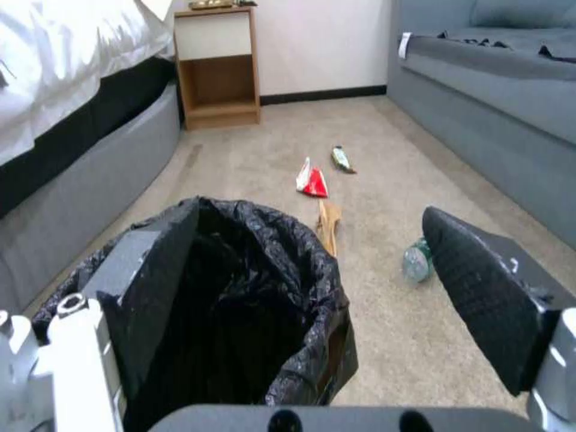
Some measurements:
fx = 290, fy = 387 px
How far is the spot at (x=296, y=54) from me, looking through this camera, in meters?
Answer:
The camera is separated from the spot at (x=296, y=54) by 1.803 meters.
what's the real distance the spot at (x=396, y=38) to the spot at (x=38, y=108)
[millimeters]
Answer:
The vector from the spot at (x=396, y=38) to the spot at (x=38, y=108) has a length of 1680 millimeters.
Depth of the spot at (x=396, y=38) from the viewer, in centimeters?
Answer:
In this image, the depth of the spot at (x=396, y=38) is roughly 167.3 centimeters.
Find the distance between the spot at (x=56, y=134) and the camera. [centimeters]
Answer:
The spot at (x=56, y=134) is at a depth of 69.1 centimeters.
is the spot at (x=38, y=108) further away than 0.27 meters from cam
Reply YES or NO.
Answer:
YES
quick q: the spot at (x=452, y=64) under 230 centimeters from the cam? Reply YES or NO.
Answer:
YES
